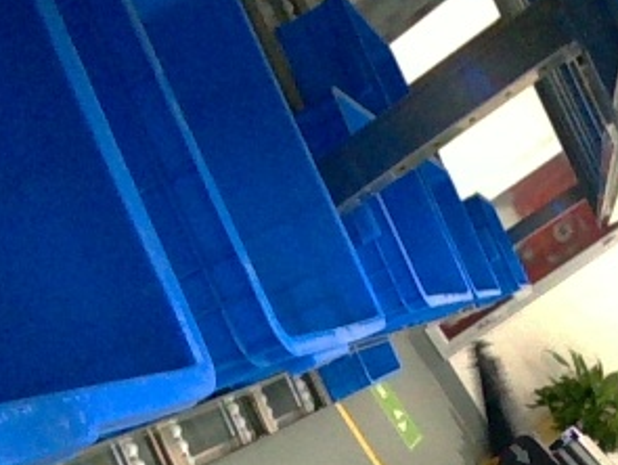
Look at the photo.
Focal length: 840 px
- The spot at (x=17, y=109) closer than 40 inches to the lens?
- Yes.
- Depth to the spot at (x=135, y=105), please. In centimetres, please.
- 53 centimetres.
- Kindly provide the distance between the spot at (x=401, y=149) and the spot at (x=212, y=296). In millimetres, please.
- 405 millimetres.
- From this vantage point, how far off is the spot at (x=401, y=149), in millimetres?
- 866 millimetres.
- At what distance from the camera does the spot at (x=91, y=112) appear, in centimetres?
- 41 centimetres.
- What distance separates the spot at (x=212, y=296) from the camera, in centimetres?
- 51 centimetres.
